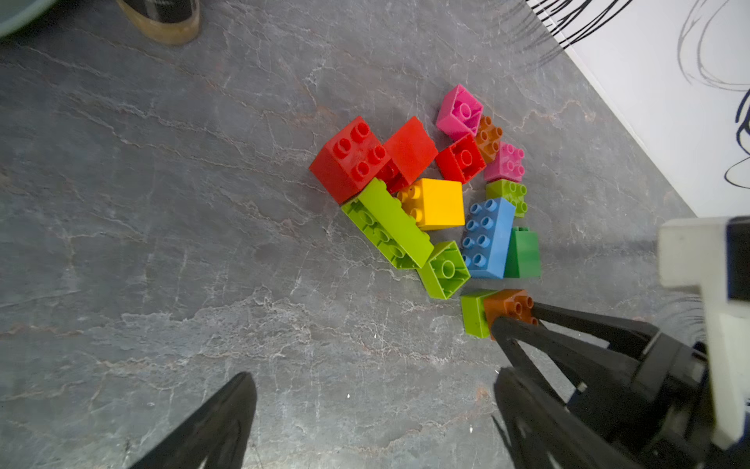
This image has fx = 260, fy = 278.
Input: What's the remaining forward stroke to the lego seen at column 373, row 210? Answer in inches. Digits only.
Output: 3.6
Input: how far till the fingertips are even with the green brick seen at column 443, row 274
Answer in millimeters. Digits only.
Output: 104
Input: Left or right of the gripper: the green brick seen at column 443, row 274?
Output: right
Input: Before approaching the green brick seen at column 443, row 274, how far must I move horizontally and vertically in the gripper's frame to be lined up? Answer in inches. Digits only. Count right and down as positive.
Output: 2.1, 1.1
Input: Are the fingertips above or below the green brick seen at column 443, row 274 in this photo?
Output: below
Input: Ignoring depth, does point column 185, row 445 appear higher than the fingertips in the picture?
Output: no
